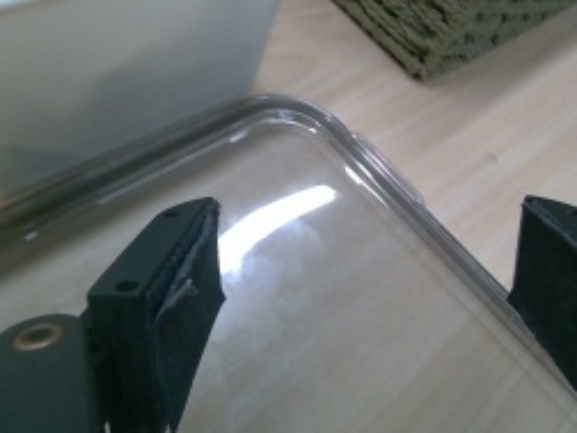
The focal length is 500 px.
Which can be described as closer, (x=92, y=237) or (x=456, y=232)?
(x=92, y=237)

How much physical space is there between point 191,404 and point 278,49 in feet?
0.52

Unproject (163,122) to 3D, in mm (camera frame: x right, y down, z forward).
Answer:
(-45, -34, 183)

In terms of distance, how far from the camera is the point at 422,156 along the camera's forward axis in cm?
21.5

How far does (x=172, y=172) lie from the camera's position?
18.2cm

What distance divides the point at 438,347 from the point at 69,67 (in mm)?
143

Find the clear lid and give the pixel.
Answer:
(351,381)

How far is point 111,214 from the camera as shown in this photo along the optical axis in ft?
0.56

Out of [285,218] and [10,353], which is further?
[285,218]

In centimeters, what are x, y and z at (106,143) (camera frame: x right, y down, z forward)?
(-6.1, -2.5, 17.0)

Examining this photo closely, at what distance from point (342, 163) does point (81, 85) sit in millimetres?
101

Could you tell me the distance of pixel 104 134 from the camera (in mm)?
165

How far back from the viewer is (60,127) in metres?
0.15

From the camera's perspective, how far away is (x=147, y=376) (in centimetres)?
7.2

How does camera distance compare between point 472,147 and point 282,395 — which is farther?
point 472,147

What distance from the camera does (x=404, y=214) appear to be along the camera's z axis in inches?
7.64

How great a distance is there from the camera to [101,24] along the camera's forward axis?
0.12 meters

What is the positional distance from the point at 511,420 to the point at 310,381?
0.07 meters
